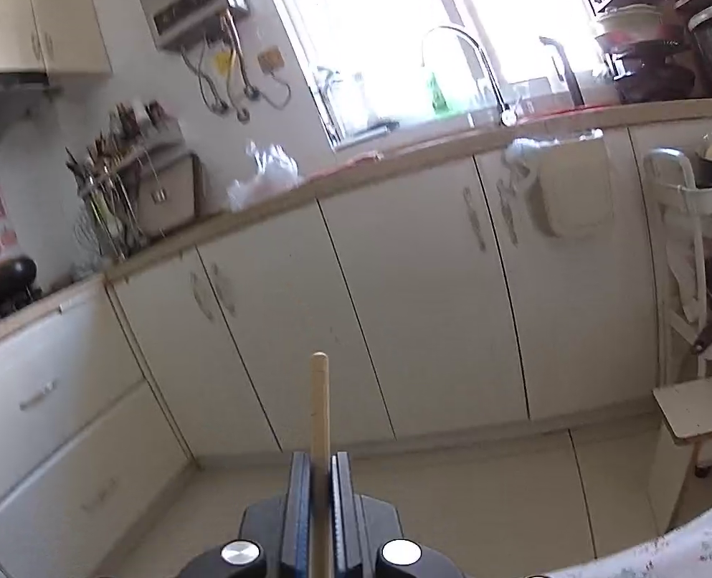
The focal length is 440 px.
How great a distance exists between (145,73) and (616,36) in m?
1.720

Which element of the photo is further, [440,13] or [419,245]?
[440,13]

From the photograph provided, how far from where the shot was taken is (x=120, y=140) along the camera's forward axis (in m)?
1.570

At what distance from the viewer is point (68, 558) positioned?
0.820 meters

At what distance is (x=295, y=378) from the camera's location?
3.956 ft

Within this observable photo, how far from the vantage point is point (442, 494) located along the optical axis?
1.003 meters

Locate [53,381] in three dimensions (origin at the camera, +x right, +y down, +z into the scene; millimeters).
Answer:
(-824, 225, 980)

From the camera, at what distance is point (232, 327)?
120.1cm

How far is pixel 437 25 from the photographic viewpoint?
4.048ft

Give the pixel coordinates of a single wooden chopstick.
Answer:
[319,453]

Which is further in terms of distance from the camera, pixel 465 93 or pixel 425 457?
pixel 465 93

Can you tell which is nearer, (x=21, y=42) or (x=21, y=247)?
(x=21, y=42)

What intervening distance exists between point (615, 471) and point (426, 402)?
53.2cm

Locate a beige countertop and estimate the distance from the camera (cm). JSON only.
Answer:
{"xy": [389, 166], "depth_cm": 97.0}

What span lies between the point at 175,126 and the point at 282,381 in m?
1.135

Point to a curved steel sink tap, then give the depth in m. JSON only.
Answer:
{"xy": [490, 76], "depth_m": 1.225}

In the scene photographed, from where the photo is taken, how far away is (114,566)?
950 millimetres

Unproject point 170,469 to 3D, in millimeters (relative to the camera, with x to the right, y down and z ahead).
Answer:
(-625, 594, 1299)

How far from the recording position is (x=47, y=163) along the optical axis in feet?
5.331

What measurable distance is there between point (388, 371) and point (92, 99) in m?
1.762
